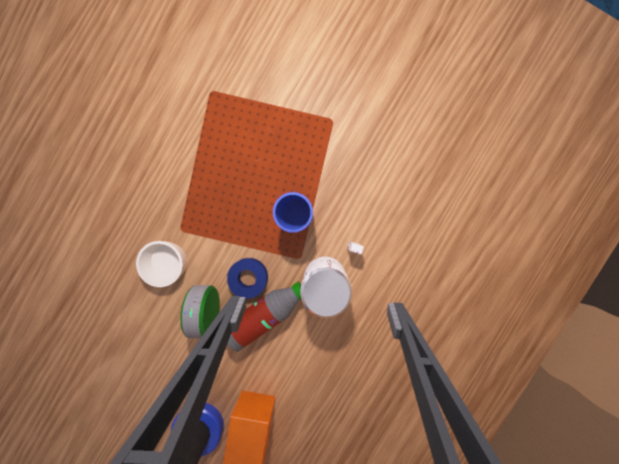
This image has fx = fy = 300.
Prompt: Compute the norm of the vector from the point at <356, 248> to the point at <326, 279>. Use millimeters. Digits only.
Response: 85

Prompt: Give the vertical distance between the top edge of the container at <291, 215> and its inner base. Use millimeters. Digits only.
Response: 87

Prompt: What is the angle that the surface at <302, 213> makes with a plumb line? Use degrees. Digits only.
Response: 90

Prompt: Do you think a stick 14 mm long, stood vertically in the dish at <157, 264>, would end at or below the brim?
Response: Yes.

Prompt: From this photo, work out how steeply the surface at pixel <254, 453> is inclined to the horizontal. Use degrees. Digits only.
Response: 0

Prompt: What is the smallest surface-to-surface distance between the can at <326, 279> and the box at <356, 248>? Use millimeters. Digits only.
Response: 29

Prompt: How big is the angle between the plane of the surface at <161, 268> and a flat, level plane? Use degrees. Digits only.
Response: 1

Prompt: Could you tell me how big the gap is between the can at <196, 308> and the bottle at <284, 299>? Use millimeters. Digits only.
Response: 13

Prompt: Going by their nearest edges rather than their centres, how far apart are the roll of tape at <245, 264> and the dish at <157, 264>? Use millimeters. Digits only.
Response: 75

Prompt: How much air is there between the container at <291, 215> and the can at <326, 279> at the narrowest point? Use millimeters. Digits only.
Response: 59

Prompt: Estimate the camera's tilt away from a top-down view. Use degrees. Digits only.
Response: 4

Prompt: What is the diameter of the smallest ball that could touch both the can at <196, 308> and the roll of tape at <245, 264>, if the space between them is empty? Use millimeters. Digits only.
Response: 20

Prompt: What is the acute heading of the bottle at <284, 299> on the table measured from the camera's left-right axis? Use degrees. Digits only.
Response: 35

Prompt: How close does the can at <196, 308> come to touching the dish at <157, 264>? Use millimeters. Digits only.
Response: 31

